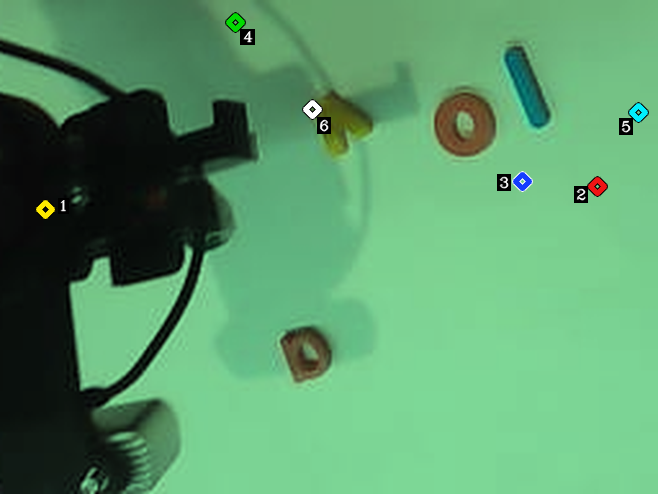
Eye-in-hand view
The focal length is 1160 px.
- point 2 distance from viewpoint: 445 mm
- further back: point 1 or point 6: point 6
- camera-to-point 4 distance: 490 mm
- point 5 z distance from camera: 428 mm
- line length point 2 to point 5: 34 mm
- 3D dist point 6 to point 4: 47 mm
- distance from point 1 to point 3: 188 mm
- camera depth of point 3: 457 mm
